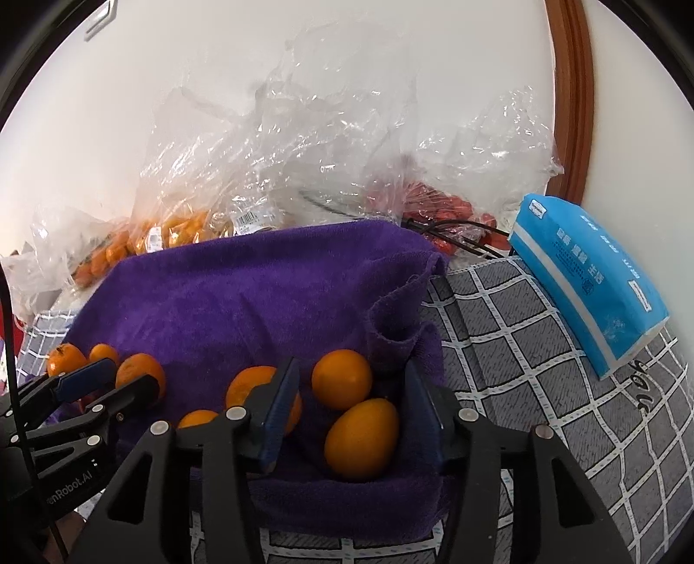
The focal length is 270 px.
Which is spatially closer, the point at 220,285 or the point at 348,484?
the point at 348,484

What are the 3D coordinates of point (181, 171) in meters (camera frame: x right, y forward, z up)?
(-0.223, 0.270, 0.163)

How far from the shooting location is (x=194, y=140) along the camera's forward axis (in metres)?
0.253

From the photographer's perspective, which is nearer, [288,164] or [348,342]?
[348,342]

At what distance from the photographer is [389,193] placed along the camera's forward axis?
0.234m

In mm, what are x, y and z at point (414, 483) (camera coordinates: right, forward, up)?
(24, 81, -71)

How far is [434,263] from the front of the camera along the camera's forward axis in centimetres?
13.6

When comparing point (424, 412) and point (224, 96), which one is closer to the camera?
point (424, 412)

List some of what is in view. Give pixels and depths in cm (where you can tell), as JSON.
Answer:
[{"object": "blue tissue pack", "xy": [590, 282]}, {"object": "round orange", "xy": [342, 380], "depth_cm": 12.3}, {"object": "checked grey cloth", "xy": [541, 369], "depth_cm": 13.4}, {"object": "oval fruit", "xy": [362, 438], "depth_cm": 10.2}]

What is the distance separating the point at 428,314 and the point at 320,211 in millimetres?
149

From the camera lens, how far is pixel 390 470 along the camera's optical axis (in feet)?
0.322

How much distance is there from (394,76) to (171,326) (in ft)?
0.902

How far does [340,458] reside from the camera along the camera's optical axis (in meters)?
0.101

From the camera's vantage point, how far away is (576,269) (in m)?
0.141

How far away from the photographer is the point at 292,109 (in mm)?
194

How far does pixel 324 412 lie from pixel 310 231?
0.157 meters

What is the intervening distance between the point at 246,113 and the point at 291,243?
19.4cm

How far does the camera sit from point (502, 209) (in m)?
0.280
